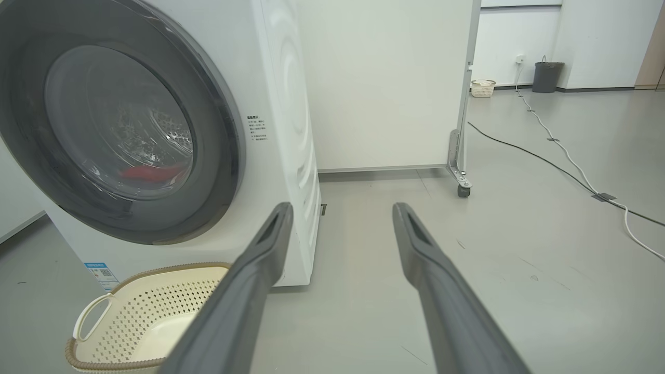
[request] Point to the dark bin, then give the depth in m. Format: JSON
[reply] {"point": [547, 77], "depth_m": 2.56}
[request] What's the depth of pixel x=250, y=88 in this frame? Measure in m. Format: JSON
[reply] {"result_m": 0.43}
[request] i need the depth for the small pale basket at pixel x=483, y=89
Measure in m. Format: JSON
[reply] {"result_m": 2.75}
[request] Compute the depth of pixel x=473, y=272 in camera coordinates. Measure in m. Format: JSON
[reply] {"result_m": 0.72}
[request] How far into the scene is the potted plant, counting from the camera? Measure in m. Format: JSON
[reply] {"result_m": null}
